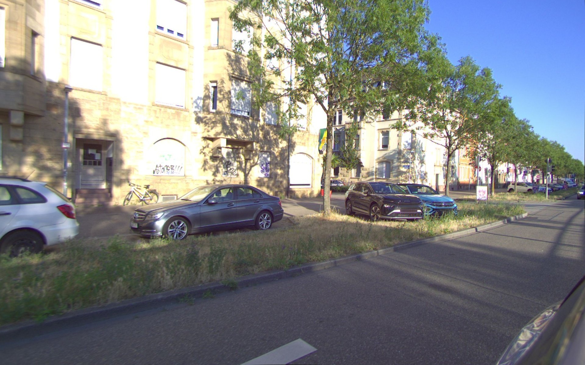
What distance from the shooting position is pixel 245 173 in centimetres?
1916

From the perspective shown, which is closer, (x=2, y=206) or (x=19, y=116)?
(x=2, y=206)

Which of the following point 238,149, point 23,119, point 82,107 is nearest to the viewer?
point 23,119

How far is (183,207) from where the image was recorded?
7.58m

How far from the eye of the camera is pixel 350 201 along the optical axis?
14.5m

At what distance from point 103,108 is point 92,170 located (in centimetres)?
310

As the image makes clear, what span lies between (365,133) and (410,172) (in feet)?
32.0

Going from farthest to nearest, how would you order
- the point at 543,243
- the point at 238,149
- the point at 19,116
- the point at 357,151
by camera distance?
the point at 357,151
the point at 238,149
the point at 19,116
the point at 543,243

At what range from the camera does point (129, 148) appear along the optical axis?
1445 cm

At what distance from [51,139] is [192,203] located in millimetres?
8878

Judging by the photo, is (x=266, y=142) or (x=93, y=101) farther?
(x=266, y=142)

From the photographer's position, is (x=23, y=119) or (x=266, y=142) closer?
(x=23, y=119)

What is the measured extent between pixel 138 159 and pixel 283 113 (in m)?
9.13

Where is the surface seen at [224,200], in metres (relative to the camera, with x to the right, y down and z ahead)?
(-1.77, 0.58, 8.38)

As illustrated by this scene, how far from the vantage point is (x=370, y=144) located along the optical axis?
39.2 metres

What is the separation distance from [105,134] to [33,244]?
957 cm

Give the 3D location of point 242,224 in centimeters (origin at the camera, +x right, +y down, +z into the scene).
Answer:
(-133, 127, 880)

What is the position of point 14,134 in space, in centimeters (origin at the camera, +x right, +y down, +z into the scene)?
(-1026, -160, 1130)

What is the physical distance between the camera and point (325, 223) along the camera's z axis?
952 centimetres

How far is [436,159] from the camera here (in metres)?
40.2

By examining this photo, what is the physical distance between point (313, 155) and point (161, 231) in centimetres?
1715

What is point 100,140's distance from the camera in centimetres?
1485

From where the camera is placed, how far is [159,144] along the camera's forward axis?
15631 mm
